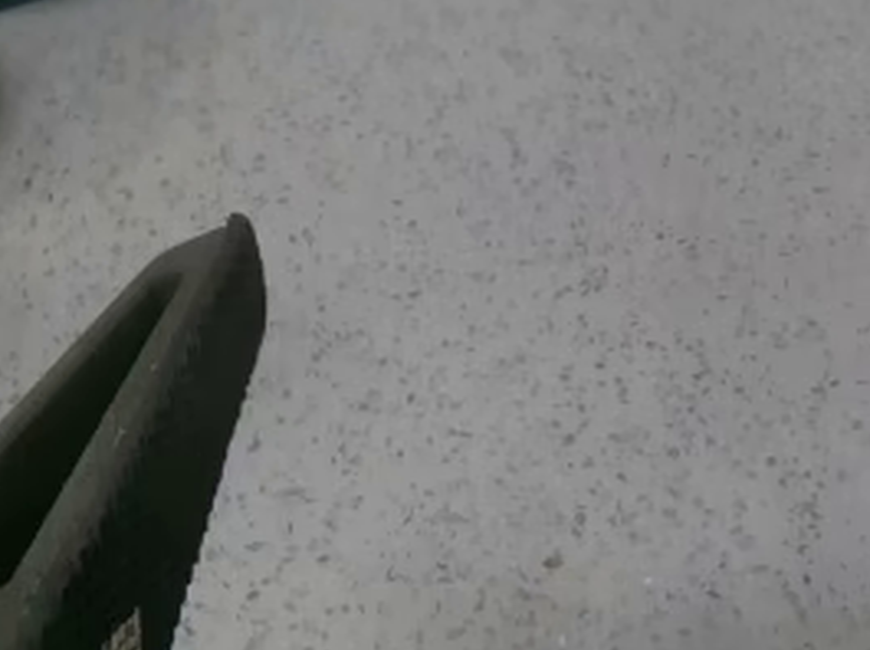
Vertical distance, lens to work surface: 25.3 cm
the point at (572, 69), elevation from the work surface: 0.0 cm
